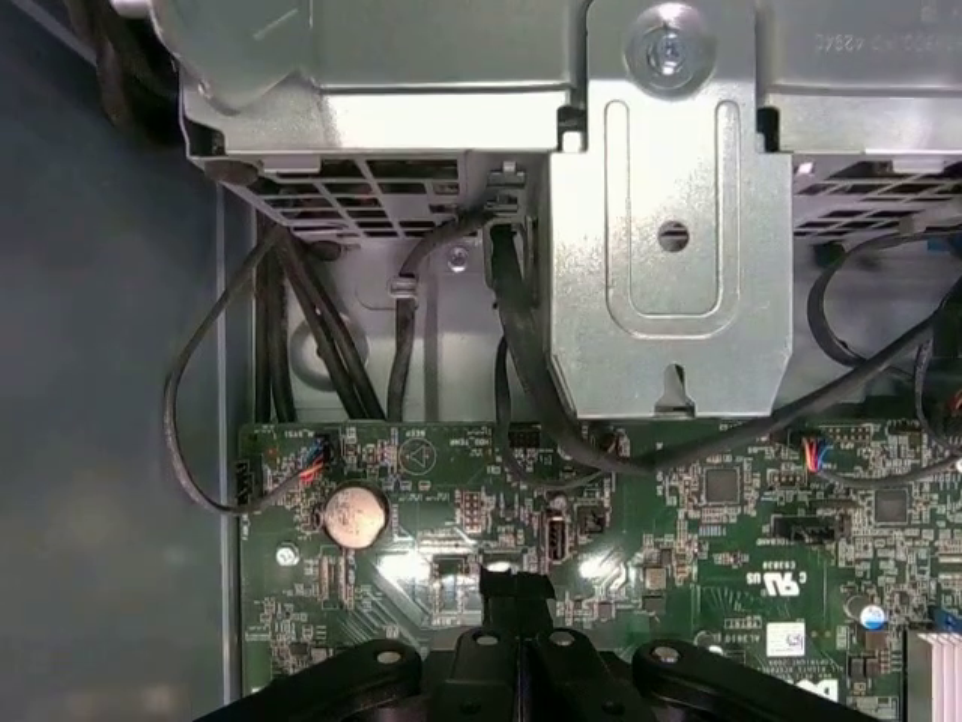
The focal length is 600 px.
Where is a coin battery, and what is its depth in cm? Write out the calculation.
Position in the image: (355, 515)
Endpoints: (332, 539), (378, 493)
Size in the image = sqrt((378 - 332)^2 + (539 - 493)^2) = 65 px
Real size ≈ 2.2 cm
Depth = focal length * real size / size in the image = 600 * 2.2 / 65 = 20.3 cm
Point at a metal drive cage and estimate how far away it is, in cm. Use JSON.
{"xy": [669, 256], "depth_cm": 11.8}
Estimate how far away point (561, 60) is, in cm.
11.8
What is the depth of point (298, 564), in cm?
20.1
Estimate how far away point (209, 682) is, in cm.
18.5
